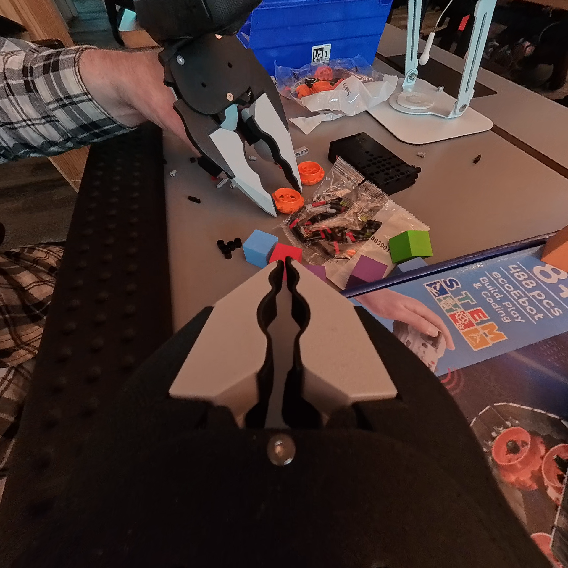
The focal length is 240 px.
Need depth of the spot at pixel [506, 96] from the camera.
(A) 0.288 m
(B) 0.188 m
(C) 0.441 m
C
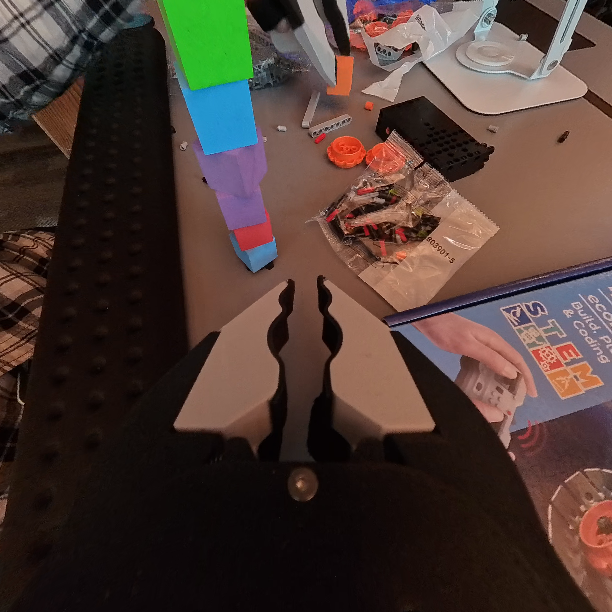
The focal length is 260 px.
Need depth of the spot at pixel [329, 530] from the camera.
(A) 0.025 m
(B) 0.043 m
B
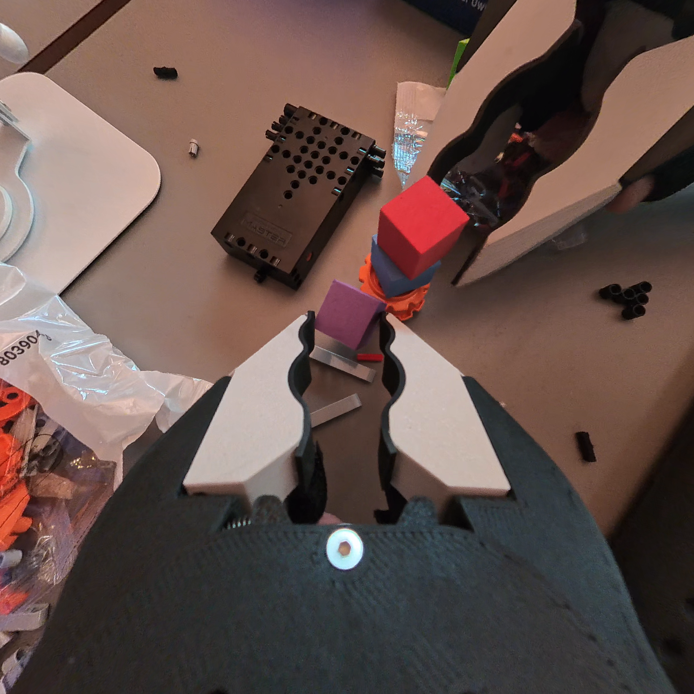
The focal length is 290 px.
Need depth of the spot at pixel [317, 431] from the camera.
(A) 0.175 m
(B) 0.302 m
A
